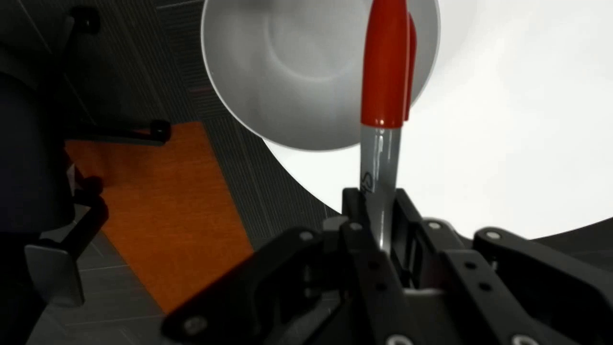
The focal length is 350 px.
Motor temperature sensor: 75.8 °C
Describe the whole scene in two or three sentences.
A black gripper holds a red-capped marker upright above a white table with a curved edge. A plain grey-white bowl sits on the table near its edge. Below the table is a dark floor with an orange patch, and part of a black chair is visible on the left.
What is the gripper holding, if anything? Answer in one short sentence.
The gripper is holding a marker with a red cap and a grey body.
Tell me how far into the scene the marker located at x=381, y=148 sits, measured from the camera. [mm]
About 148 mm.
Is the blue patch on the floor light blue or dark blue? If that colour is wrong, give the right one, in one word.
Orange
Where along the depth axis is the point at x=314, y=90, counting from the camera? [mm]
The camera is 328 mm from the point at x=314, y=90.
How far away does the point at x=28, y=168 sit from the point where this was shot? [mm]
699 mm from the camera.
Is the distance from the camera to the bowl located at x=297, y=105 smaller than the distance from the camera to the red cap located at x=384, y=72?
No.
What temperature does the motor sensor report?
75.8 °C
